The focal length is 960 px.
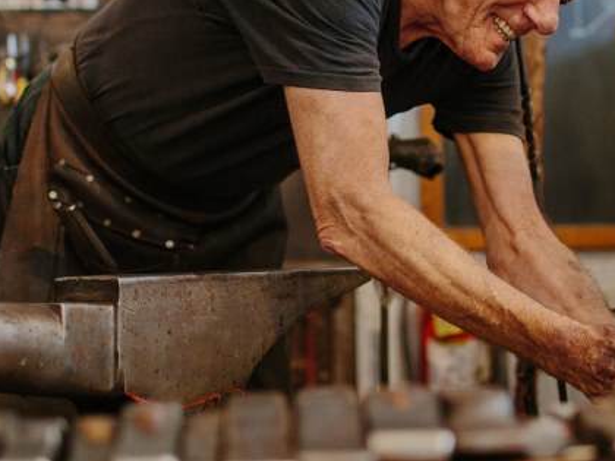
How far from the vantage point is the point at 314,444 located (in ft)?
2.27

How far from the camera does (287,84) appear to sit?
1298 millimetres

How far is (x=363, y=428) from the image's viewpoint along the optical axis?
716 millimetres

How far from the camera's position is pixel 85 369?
123 centimetres

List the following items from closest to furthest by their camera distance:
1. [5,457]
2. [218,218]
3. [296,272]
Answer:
[5,457], [296,272], [218,218]

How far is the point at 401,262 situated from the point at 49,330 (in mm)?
444

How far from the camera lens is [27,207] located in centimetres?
163

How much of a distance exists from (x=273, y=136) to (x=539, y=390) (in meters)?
1.99

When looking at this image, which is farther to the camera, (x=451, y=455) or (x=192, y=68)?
(x=192, y=68)

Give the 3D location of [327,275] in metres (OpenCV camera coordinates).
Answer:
(0.03, 0.07, 1.53)

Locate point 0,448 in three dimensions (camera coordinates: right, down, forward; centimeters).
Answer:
(-22, 16, 73)

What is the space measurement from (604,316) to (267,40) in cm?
74

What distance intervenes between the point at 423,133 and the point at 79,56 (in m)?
1.72

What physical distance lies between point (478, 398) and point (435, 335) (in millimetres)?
2290

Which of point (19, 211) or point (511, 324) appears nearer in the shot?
point (511, 324)

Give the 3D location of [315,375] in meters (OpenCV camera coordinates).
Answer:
(0.03, 0.47, 3.14)

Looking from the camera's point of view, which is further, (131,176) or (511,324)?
(131,176)

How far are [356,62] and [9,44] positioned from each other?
85.7 inches

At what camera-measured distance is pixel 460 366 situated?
9.83 ft

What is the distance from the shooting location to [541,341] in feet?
3.85

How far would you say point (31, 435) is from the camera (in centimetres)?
74

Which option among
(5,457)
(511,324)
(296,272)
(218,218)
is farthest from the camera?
(218,218)

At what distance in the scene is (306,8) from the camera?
1.31 m
